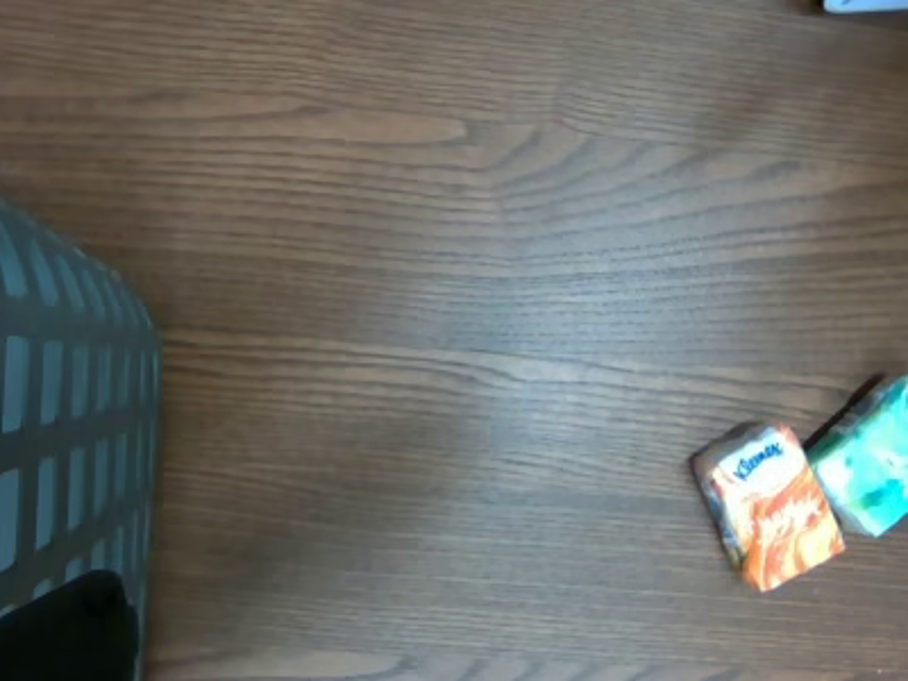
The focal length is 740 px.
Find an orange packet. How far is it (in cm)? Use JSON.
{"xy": [770, 509], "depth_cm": 37.5}
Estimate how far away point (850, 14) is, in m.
0.41
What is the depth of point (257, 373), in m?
0.38
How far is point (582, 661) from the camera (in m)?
0.40
